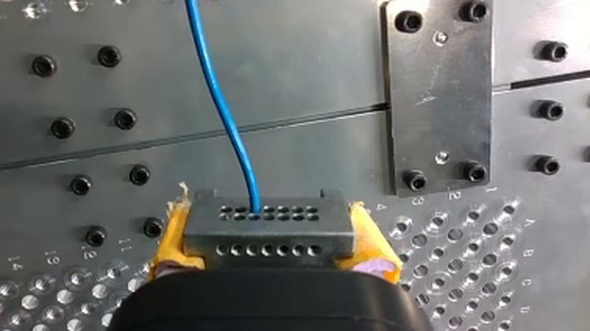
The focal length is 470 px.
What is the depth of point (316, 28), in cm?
22.2
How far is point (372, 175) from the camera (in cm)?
24.8
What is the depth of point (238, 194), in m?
0.247
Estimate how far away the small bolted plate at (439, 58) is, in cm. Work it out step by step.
True span ~ 4.9 cm
Edges: (390, 95), (491, 87)
Apparent span = sqrt((491 - 390)**2 + (95 - 87)**2) = 101 px
Depth = focal length * true span / apparent span = 470 * 4.9 / 101 = 22.8 cm
